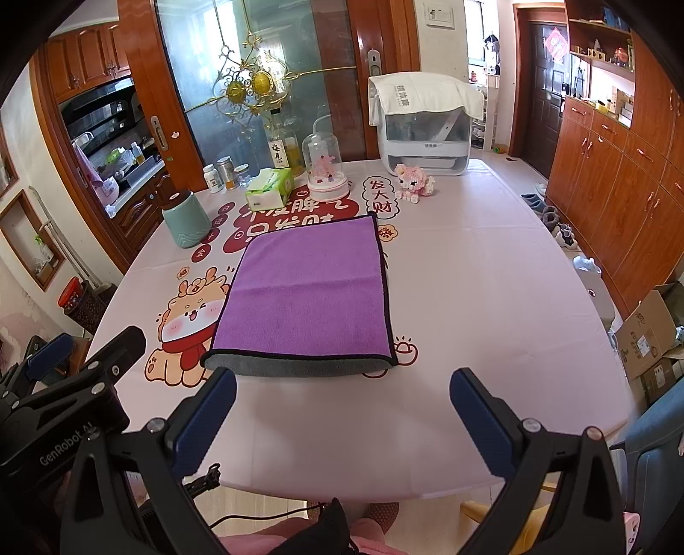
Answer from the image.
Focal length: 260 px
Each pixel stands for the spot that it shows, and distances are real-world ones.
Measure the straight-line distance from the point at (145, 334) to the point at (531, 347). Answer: 0.710m
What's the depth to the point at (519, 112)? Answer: 1.931m
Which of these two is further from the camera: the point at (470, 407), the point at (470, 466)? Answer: the point at (470, 466)
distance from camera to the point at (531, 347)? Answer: 0.318m
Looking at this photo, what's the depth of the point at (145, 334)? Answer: 0.429m
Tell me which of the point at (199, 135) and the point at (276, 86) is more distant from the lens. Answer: the point at (199, 135)
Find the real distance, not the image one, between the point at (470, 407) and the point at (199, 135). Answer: 1.040m
